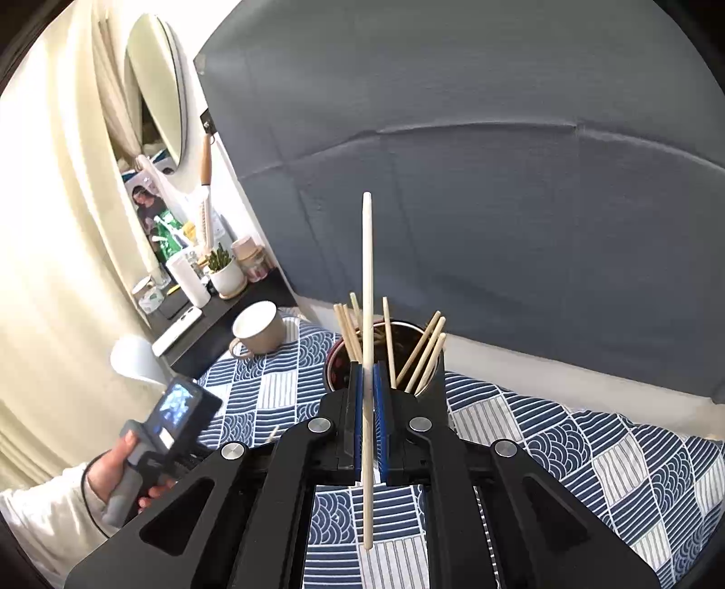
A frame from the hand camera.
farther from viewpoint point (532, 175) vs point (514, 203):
point (514, 203)
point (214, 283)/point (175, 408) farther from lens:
point (214, 283)
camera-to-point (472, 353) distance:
15.8 in
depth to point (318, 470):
2.6 in
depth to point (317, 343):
19.9 in
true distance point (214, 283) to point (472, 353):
22.2 in
